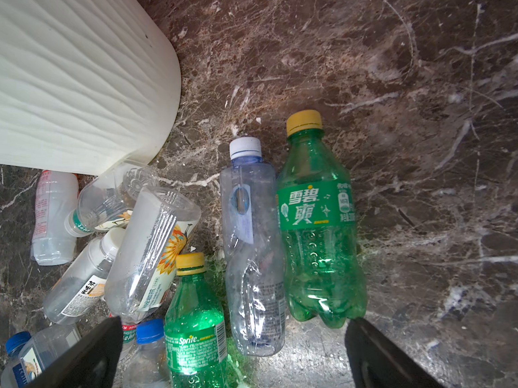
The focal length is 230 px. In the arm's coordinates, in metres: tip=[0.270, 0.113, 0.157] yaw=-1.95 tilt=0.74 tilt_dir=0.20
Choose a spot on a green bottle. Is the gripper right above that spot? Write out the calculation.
Green bottle: at (326, 289)
Going straight down, the gripper lands at: (288, 282)
Gap right in the image ≈ 0.029 m
Gap up in the image ≈ 0.000 m
Image right, in the arm's axes = (cos(yaw), sin(yaw)) = (cos(-1.95), sin(-1.95)) = (-0.370, -0.929)
Image up, in the arm's axes = (-sin(yaw), cos(yaw)) = (0.929, -0.370)
Move = gap right · image right + gap up · image up = 0.029 · (-0.370, -0.929) + 0.000 · (0.929, -0.370) = (-0.011, -0.027) m
Goal = tip + move = (0.270, 0.113) + (-0.011, -0.027) = (0.259, 0.086) m
Length of the move = √((-0.011)² + (-0.027)²) = 0.029 m
Lined up (within 0.02 m)? 0.029 ≥ 0.02, so no
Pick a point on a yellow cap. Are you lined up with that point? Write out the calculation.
Yellow cap: at (303, 120)
Going straight down, the gripper lands at: (288, 282)
Gap right in the image ≈ 0.017 m
Gap up in the image ≈ 0.126 m
Image right, in the arm's axes = (cos(yaw), sin(yaw)) = (cos(-1.95), sin(-1.95)) = (-0.370, -0.929)
Image up, in the arm's axes = (-sin(yaw), cos(yaw)) = (0.929, -0.370)
Move = gap right · image right + gap up · image up = 0.017 · (-0.370, -0.929) + 0.126 · (0.929, -0.370) = (0.111, -0.062) m
Goal = tip + move = (0.270, 0.113) + (0.111, -0.062) = (0.381, 0.051) m
Length of the move = √(0.111² + (-0.062)²) = 0.127 m
Lined up (within 0.02 m)? 0.127 ≥ 0.02, so no
